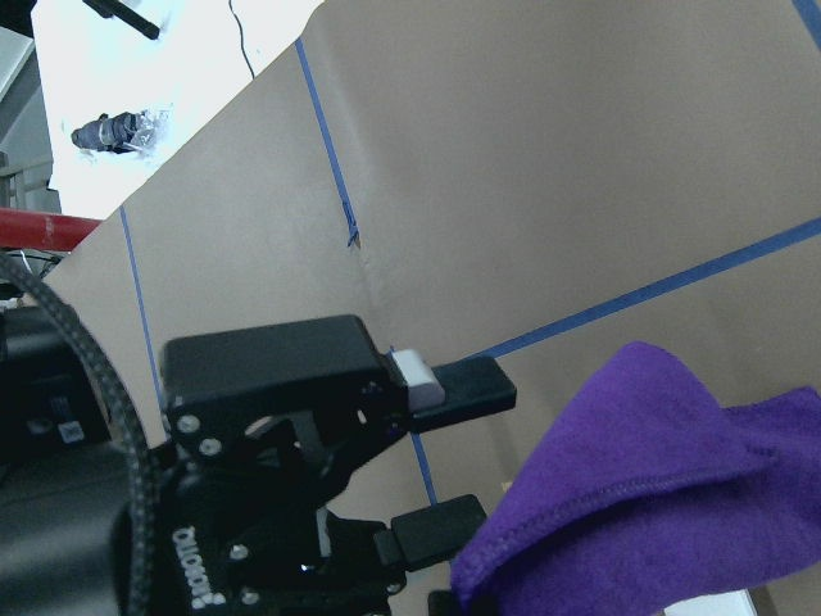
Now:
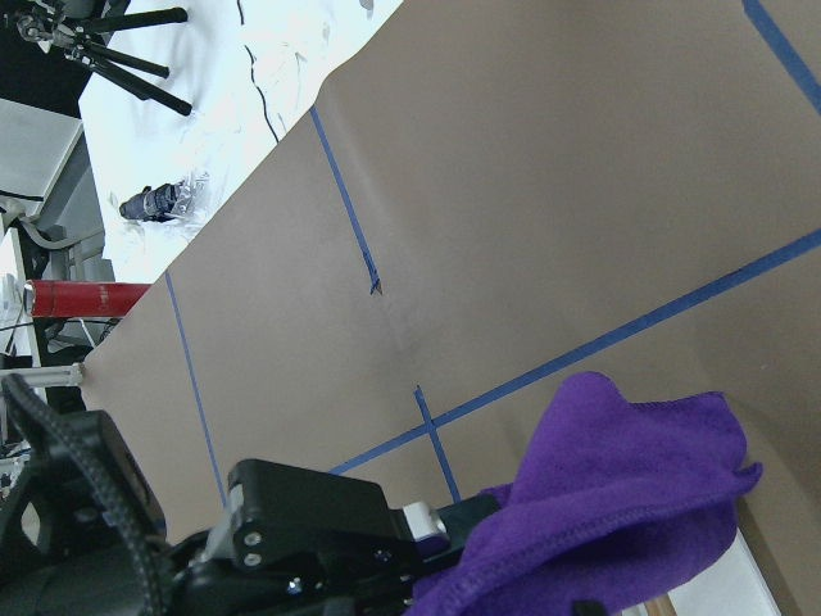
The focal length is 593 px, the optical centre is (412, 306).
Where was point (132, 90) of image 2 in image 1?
[95, 5]
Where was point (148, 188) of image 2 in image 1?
[104, 115]
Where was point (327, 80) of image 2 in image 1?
[317, 11]
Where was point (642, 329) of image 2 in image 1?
[635, 303]
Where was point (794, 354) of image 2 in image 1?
[791, 340]
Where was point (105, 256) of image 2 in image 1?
[52, 186]
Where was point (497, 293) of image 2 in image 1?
[484, 255]
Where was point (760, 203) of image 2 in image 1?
[773, 181]
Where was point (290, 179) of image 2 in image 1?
[267, 116]
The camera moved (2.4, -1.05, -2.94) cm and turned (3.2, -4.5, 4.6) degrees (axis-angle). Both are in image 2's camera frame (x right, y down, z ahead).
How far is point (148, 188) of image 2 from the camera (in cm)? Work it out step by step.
Match in image 1: (104, 115)
Lens distortion: small
With the camera's turn undone = (104, 115) rotated by (-3.2, 4.5, -4.6) degrees = (153, 179)
Disparity in y = 179 − 188 = -9 px, too small to triangulate
Depth ≈ 119.2 cm
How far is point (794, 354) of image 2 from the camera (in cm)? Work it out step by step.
Match in image 1: (791, 340)
Lens distortion: small
With the camera's turn undone = (791, 340) rotated by (-3.2, 4.5, -4.6) degrees = (865, 342)
Disparity in x = 865 − 794 = 71 px
Pixels from centre = 865 − 412 = 453 px
Depth = (focal length × move right − pixels from centre × move ahead) / disparity = (593 × 2.4 − 453 × (-2.94)) / 71 = (1423.2 − (-1331.82)) / 71 = 2755.02 / 71 = 38.8 cm
